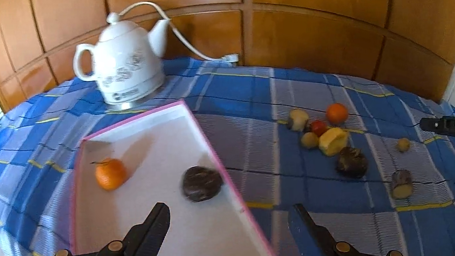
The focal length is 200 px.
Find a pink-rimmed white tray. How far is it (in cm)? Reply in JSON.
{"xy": [197, 250], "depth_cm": 17.6}
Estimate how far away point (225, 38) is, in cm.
44.0
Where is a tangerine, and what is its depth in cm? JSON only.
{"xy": [110, 173], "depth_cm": 21.2}
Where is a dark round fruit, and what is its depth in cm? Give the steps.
Location: (201, 184)
Opposite edges: (181, 181), (221, 188)
Apparent span = √((221 - 181)² + (188 - 181)²) = 41 px
Actual span ≈ 4.2 cm
Distance from the camera = focal length · actual span / apparent span = 200 · 4.2 / 41 = 20.5 cm
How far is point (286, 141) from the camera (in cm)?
28.4
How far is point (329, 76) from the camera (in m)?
0.419
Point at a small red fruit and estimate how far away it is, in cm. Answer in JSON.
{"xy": [318, 127], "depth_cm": 27.9}
